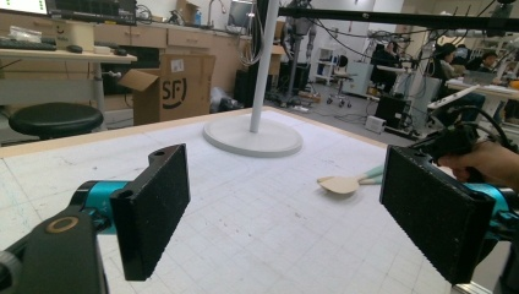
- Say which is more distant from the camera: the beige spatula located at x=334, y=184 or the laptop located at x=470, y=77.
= laptop
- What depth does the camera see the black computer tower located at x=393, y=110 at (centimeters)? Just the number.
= 305.8
